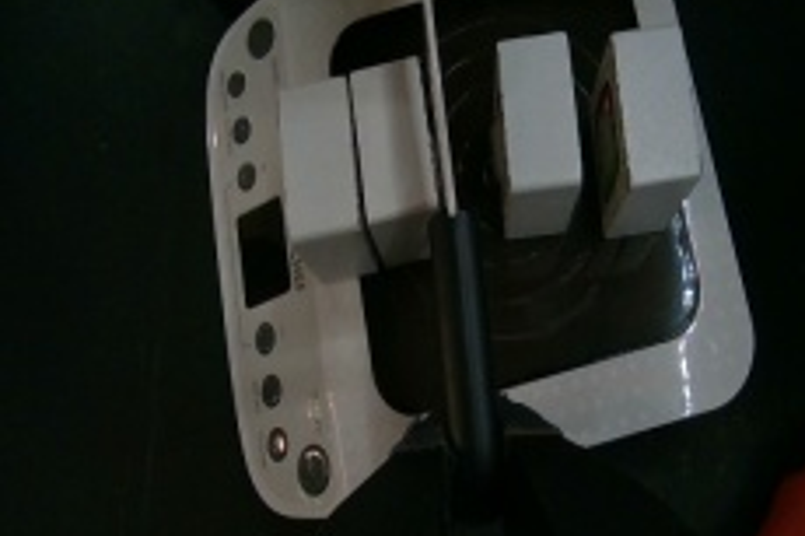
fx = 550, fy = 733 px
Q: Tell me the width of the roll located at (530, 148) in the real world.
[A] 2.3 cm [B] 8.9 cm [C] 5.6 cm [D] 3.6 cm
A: A
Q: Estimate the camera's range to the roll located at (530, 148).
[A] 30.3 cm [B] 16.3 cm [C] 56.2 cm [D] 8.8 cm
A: B
